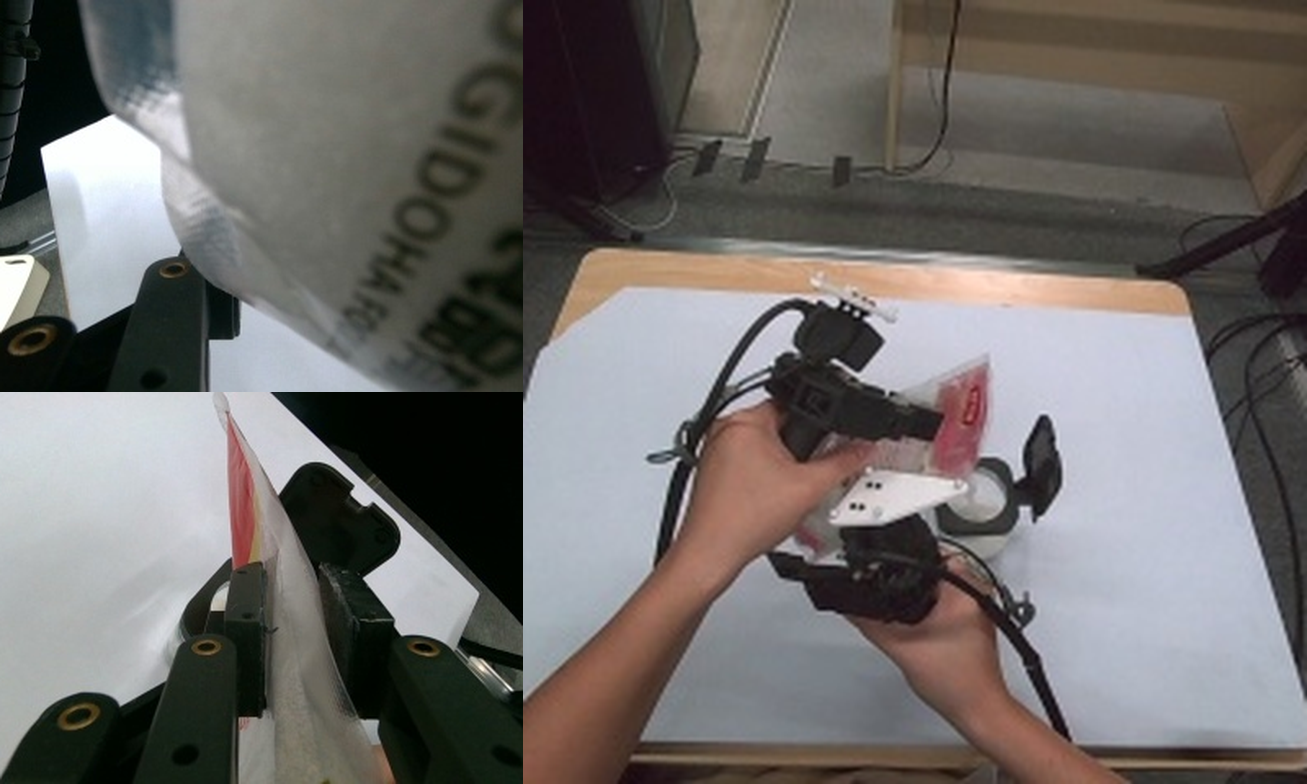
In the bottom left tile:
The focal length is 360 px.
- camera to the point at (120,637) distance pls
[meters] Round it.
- Approximately 0.27 m.
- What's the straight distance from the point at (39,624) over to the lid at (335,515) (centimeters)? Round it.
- Approximately 22 cm.
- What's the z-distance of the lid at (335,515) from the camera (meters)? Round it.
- Approximately 0.20 m.
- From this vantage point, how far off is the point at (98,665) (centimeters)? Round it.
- Approximately 25 cm.
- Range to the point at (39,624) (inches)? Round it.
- Approximately 10 in.
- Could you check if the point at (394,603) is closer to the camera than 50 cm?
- Yes.
